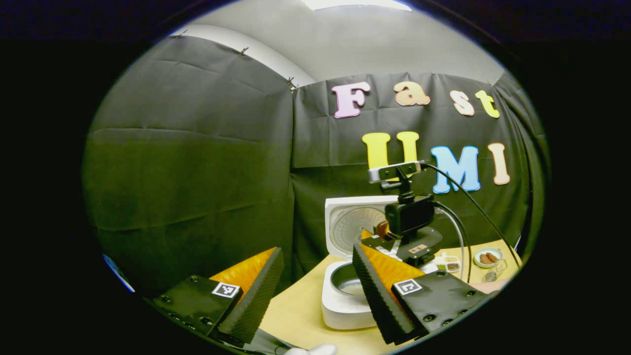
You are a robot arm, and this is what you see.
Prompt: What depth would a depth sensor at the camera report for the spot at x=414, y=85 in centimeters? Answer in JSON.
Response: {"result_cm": 77.0}

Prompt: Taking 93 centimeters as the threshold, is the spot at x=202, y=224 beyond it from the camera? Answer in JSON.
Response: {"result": false}

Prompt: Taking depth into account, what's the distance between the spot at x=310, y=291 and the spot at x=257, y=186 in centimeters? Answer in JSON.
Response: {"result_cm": 68.6}

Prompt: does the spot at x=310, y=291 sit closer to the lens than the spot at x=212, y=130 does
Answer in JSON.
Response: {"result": true}

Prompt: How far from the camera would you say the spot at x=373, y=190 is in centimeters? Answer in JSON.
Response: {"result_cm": 93.0}

